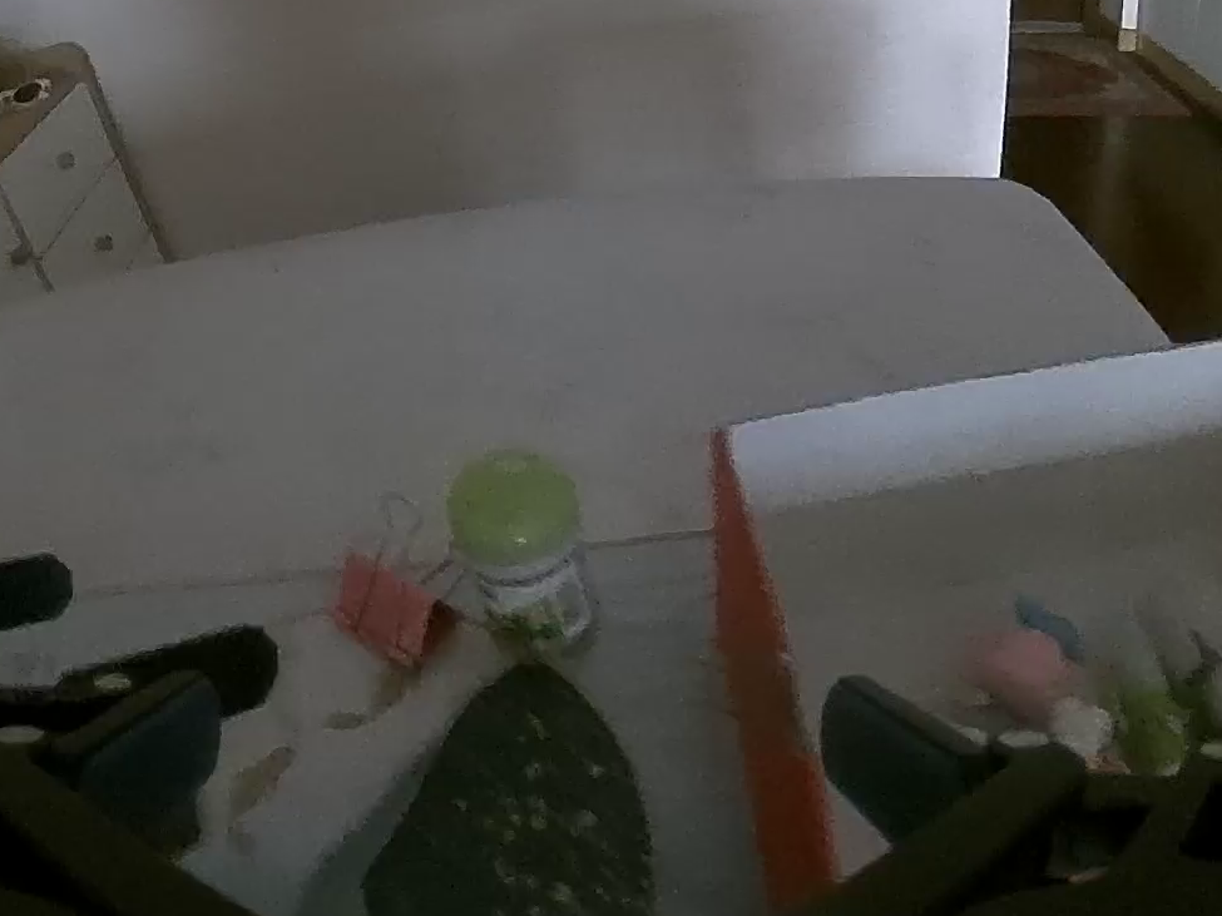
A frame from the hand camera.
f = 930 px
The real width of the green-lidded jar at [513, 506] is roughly 4.2 cm.
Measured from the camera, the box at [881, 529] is 31.8 cm away.
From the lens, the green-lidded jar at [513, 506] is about 31.4 cm away.
